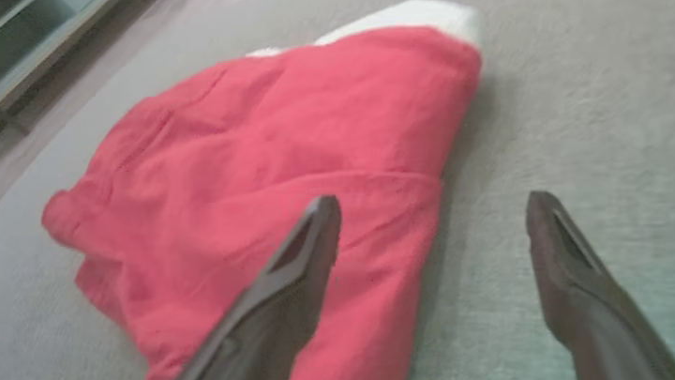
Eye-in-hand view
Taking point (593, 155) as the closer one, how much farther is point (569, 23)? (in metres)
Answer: 0.042
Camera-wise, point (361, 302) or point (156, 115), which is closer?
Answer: point (361, 302)
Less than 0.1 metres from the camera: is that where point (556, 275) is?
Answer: yes
